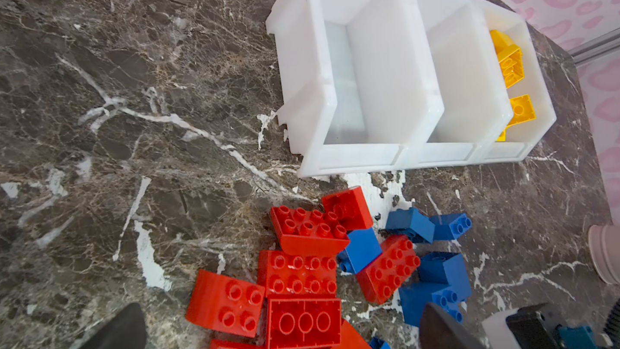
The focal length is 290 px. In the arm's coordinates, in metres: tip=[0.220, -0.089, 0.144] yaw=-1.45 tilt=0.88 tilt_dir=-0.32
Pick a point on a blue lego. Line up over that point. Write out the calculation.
Blue lego: at (363, 250)
Where the gripper would land: (196, 282)
Error right in the picture ~ 0.146 m
Error up in the picture ~ 0.019 m
Picture right, in the arm's axes = (cos(yaw), sin(yaw)) = (cos(-1.45), sin(-1.45)) = (0.121, -0.993)
Picture up, in the arm's axes = (-sin(yaw), cos(yaw)) = (0.993, 0.121)
Move = error right * picture right + error up * picture up = 0.146 * (0.121, -0.993) + 0.019 * (0.993, 0.121) = (0.037, -0.143) m
Goal = tip + move = (0.220, -0.089) + (0.037, -0.143) = (0.257, -0.232) m
Length of the move = sqrt(0.037**2 + (-0.143)**2) = 0.148 m
Lined up already (within 0.02 m)? 0.148 >= 0.02, so no
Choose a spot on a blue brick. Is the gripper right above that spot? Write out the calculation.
Blue brick: at (406, 221)
Where the gripper would land: (196, 282)
Error right in the picture ~ 0.196 m
Error up in the picture ~ 0.045 m
Picture right, in the arm's axes = (cos(yaw), sin(yaw)) = (cos(-1.45), sin(-1.45)) = (0.121, -0.993)
Picture up, in the arm's axes = (-sin(yaw), cos(yaw)) = (0.993, 0.121)
Move = error right * picture right + error up * picture up = 0.196 * (0.121, -0.993) + 0.045 * (0.993, 0.121) = (0.068, -0.189) m
Goal = tip + move = (0.220, -0.089) + (0.068, -0.189) = (0.288, -0.278) m
Length of the move = sqrt(0.068**2 + (-0.189)**2) = 0.201 m
Lined up (within 0.02 m)? 0.201 >= 0.02, so no
